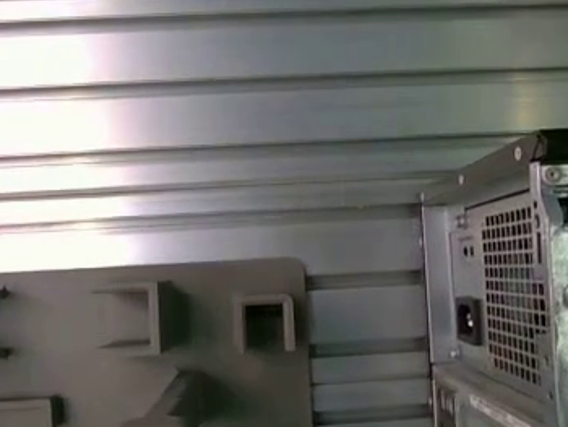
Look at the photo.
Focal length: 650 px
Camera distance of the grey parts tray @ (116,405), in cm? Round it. Approx. 36 cm
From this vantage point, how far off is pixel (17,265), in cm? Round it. Approx. 37 cm
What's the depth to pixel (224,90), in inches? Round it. Approx. 15 in
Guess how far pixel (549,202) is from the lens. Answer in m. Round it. Approx. 0.22 m
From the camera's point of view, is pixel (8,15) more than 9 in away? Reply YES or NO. YES
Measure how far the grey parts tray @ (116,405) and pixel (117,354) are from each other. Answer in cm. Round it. Approx. 3 cm
